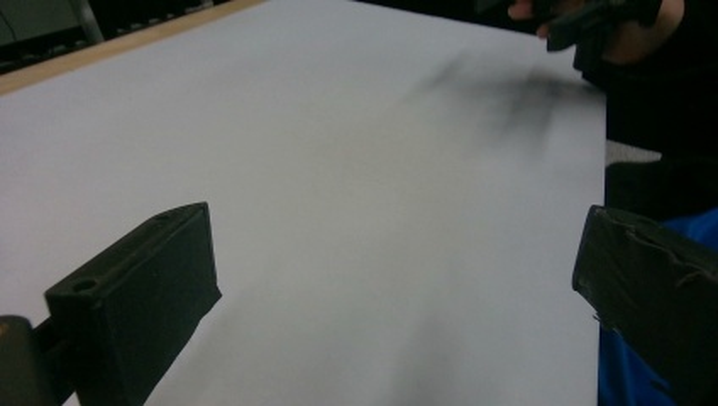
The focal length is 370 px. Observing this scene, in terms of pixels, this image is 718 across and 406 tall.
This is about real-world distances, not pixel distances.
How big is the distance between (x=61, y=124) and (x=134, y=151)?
0.08 metres

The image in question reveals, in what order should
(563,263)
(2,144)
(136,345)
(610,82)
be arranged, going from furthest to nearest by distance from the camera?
(610,82) > (2,144) > (563,263) > (136,345)

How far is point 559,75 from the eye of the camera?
43.4 cm

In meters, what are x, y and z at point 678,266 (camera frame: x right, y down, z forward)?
(0.056, 0.011, 0.064)

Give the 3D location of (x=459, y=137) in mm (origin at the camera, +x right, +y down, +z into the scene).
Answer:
(88, -58, 323)

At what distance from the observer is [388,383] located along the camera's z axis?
17.0cm

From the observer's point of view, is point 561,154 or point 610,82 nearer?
point 561,154

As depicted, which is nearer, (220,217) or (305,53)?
(220,217)

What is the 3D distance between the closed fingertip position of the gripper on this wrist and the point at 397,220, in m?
0.13

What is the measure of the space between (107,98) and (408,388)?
35.6 centimetres

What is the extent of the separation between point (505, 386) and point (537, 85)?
0.35 meters

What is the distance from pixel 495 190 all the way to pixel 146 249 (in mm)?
251

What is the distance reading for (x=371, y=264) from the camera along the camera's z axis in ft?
0.72

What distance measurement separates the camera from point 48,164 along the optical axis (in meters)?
0.27

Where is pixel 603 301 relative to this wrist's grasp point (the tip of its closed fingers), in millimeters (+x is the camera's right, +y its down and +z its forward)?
(44, 14, -33)

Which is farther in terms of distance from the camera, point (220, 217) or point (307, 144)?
point (307, 144)

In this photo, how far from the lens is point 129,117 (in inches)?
12.53

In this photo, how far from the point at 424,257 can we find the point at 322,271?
62 mm

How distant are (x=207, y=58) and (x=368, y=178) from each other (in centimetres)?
26.7

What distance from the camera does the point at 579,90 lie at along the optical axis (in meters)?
0.41

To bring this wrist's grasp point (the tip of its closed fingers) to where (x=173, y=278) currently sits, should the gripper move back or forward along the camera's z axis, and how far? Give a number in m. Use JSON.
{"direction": "back", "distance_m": 0.038}

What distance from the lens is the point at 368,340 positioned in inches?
7.26

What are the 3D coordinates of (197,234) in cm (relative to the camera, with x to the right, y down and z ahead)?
(-3.6, 0.7, 8.3)

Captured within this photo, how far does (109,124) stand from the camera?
308 mm

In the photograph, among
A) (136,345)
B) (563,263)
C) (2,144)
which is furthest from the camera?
(2,144)

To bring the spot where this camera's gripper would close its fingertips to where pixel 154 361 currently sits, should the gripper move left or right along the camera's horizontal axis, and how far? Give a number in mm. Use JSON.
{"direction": "left", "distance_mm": 49}

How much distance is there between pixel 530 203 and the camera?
0.871 ft
